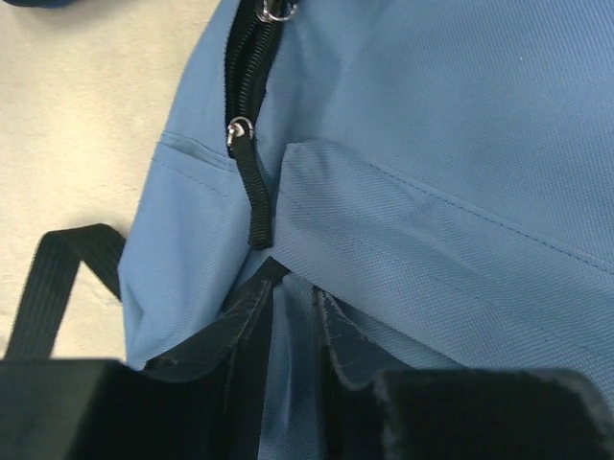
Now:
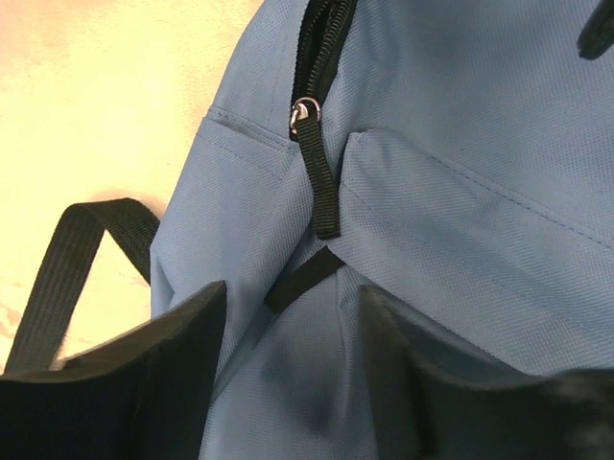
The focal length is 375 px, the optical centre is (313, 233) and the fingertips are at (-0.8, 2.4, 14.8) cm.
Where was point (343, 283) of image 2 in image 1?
[289, 288]
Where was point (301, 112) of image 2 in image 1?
[237, 131]
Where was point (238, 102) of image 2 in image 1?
[187, 125]
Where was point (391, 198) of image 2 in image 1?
[329, 203]
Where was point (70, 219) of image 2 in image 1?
[47, 247]
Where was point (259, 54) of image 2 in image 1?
[203, 79]
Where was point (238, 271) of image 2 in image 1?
[196, 286]
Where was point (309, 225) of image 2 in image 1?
[249, 237]
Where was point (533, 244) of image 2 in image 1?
[469, 241]
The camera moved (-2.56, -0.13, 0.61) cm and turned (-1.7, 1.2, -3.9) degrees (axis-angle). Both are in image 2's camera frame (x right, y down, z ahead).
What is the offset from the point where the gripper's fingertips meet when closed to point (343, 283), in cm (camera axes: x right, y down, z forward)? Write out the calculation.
Match in image 1: (289, 288)
Lens distortion: small
Without the rotation = (289, 288) rotated by (1.7, -1.2, 3.9) degrees = (278, 275)
Shift in x = 278 - 343 = -65 px
Pixels from centre = 278 - 313 = -35 px
Depth = (focal length * move right - pixels from centre * move ahead) / shift = (375 * (-2.56) - (-35) * 0.61) / (-65) = (-960 - (-21.35)) / (-65) = -938.65 / (-65) = 14.4 cm
Right of the camera = (x - centre x) * depth / focal length = (343 - 313) * 14.4 / 375 = 1.2 cm
Down from the camera = (y - centre y) * depth / focal length = (283 - 233) * 14.4 / 375 = 1.9 cm
Offset = (right, down, depth) - fingertips = (1.2, 1.9, 14.4) - (-0.8, 2.4, 14.8) = (2.0, -0.5, -0.4) cm
Is that point where the fingertips would close? yes
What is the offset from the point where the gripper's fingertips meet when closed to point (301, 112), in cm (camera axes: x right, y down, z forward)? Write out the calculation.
Match in image 1: (237, 131)
Lens distortion: small
Without the rotation = (237, 131) rotated by (1.7, -1.2, 3.9) degrees = (236, 113)
Shift in x = 236 - 301 = -65 px
Pixels from centre = 236 - 313 = -77 px
Depth = (focal length * move right - pixels from centre * move ahead) / shift = (375 * (-2.56) - (-77) * 0.61) / (-65) = (-960 - (-46.97)) / (-65) = -913.03 / (-65) = 14.0 cm
Right of the camera = (x - centre x) * depth / focal length = (301 - 313) * 14.0 / 375 = -0.4 cm
Down from the camera = (y - centre y) * depth / focal length = (112 - 233) * 14.0 / 375 = -4.5 cm
Offset = (right, down, depth) - fingertips = (-0.4, -4.5, 14.0) - (-0.8, 2.4, 14.8) = (0.4, -6.9, -0.8) cm
Is that point where the fingertips would close? no
